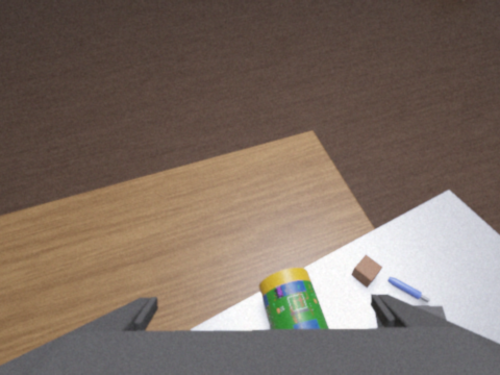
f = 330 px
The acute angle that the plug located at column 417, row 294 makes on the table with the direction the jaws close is 35°.
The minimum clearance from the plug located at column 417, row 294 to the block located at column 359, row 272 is 1.2 centimetres.
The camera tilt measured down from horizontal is 53°.
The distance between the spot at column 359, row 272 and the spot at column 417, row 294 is 7.2 centimetres.
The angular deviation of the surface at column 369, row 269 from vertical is 90°.
